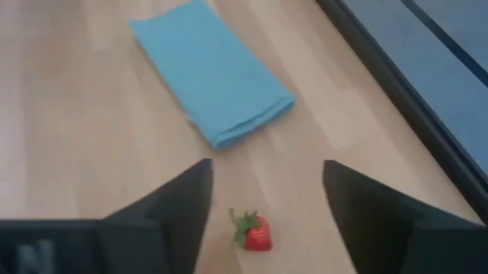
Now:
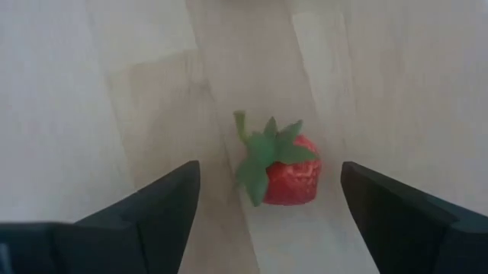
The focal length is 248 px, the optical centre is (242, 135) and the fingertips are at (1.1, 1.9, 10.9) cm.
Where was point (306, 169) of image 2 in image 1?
[261, 229]
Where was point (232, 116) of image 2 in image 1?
[228, 211]
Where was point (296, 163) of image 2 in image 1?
[256, 228]
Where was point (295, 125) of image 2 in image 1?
[254, 212]
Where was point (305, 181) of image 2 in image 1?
[260, 234]
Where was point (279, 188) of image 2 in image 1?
[250, 239]
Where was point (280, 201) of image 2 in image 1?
[252, 247]
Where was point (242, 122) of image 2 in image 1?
[233, 213]
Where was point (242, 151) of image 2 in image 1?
[235, 228]
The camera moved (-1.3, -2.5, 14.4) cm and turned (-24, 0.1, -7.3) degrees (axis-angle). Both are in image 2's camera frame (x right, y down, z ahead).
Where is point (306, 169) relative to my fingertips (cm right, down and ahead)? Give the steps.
Same point in image 1: (261, 229)
Lens distortion: small
With the camera's turn undone = (261, 229) rotated by (24, -0.1, 7.3) degrees = (254, 123)
Parallax in x = 254 − 306 = -52 px
Pixels from centre = 254 − 242 = 12 px
Depth = (focal length × move right − pixels from centre × move ahead) / parallax = (248 × (-1.3) − 12 × 14.4) / (-52) = (-322.4 − 172.8) / (-52) = -495.2 / (-52) = 9.5 cm
Right of the camera = (x − centre x) × depth / focal length = (306 − 242) × 9.5 / 248 = 2.5 cm
Down from the camera = (y − centre y) × depth / focal length = (169 − 135) × 9.5 / 248 = 1.3 cm
From the fingertips = (right, down, depth) − fingertips = (2.5, 1.3, 9.5) − (1.1, 1.9, 10.9) = (1.4, -0.6, -1.4) cm
Would closing now pinch that exact spot? maybe
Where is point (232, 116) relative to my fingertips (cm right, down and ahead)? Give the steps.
Same point in image 1: (228, 211)
Lens distortion: small
With the camera's turn undone = (228, 211) rotated by (24, -0.1, 7.3) degrees = (225, 103)
Parallax in y = 103 − 116 = -13 px
Pixels from centre = 103 − 135 = -32 px
Depth = (focal length × move down − pixels from centre × move ahead) / parallax = (248 × (-2.5) − (-32) × 14.4) / (-13) = (-620 − (-460.8)) / (-13) = -159.2 / (-13) = 12.2 cm
Right of the camera = (x − centre x) × depth / focal length = (232 − 242) × 12.2 / 248 = -0.5 cm
Down from the camera = (y − centre y) × depth / focal length = (116 − 135) × 12.2 / 248 = -0.9 cm
From the fingertips = (right, down, depth) − fingertips = (-0.5, -0.9, 12.2) − (1.1, 1.9, 10.9) = (-1.6, -2.8, 1.3) cm
Would closing now pinch that exact spot? no
